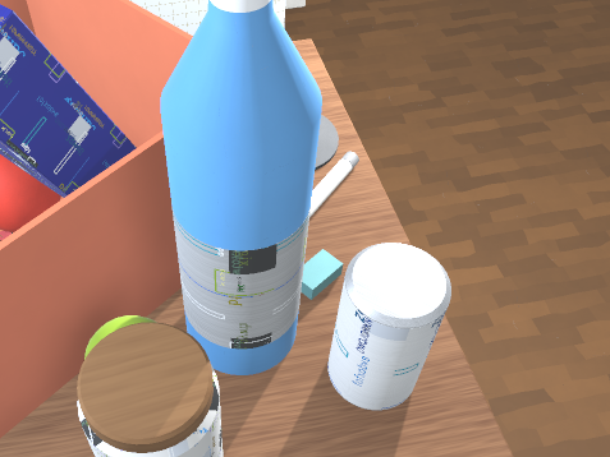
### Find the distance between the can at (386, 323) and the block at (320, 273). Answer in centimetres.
15.6

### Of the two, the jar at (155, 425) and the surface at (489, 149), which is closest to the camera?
jar at (155, 425)

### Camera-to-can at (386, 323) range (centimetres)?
42.5

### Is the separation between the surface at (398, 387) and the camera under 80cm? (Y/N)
Y

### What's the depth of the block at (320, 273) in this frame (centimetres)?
57.5

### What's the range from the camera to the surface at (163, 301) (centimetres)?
56.1

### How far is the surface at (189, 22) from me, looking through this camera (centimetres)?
91.4

